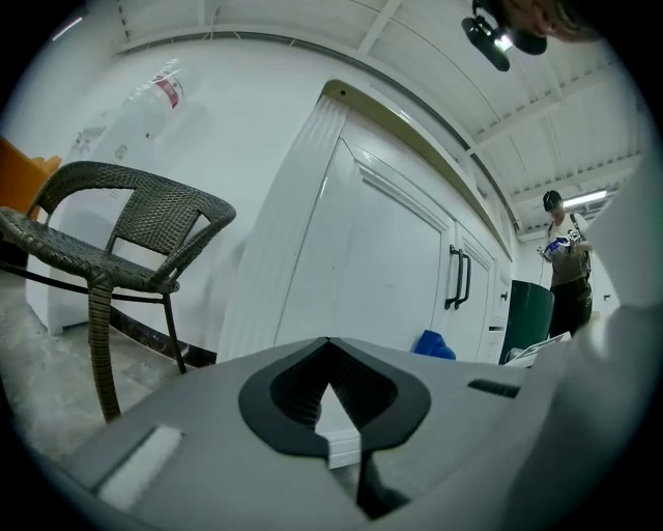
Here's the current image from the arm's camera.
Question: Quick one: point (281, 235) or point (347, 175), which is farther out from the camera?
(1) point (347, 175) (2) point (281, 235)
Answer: 1

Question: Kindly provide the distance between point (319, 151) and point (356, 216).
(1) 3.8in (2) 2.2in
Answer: 1

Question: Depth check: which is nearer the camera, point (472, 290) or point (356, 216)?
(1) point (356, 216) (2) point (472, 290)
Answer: 1

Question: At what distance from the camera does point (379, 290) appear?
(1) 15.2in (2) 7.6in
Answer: 2

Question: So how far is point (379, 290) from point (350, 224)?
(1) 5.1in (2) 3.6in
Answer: 2

